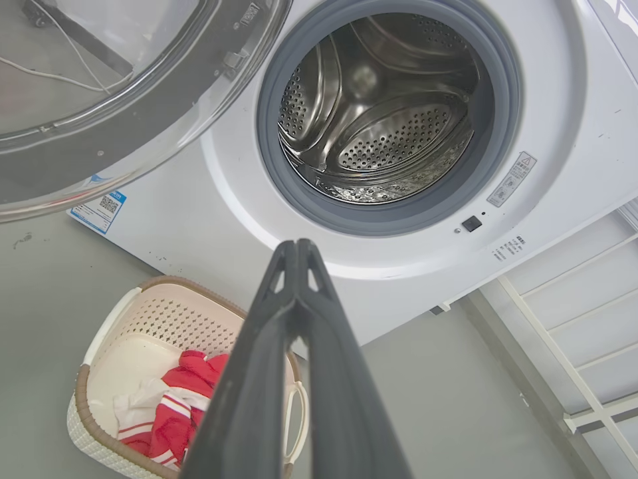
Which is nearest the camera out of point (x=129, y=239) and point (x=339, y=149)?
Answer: Should be point (x=129, y=239).
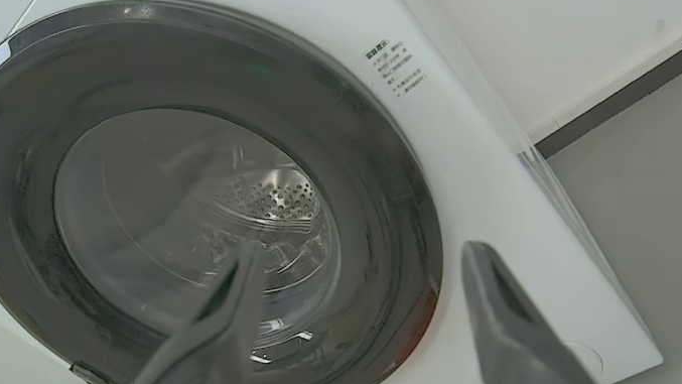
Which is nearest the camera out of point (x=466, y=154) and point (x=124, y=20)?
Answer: Should be point (x=124, y=20).
